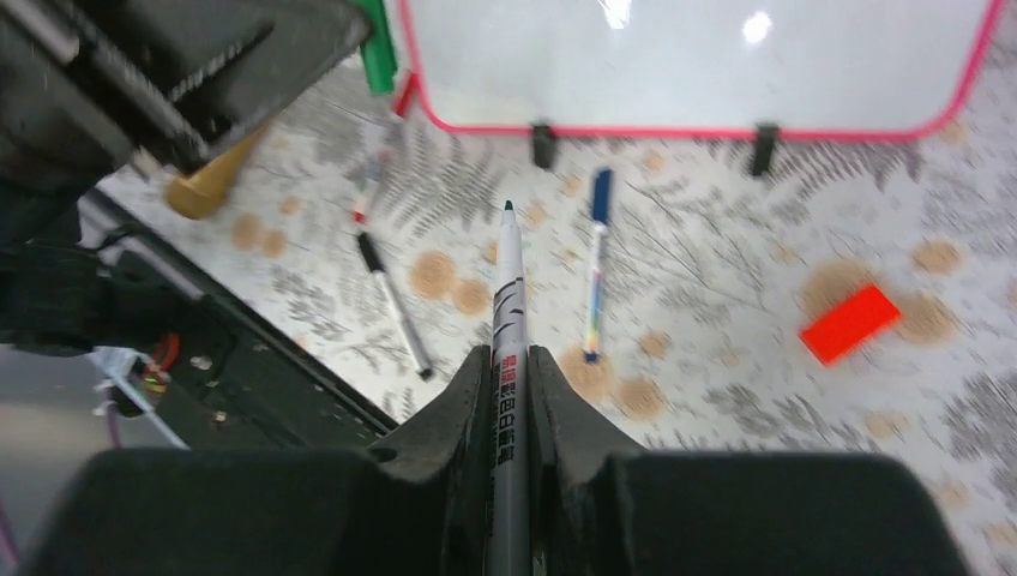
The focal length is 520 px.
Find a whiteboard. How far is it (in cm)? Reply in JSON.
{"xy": [838, 69], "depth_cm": 29.4}
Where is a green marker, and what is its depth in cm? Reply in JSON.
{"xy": [375, 48], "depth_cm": 20.1}
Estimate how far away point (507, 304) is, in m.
0.148
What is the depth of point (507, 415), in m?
0.115
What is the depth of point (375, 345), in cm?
42.9
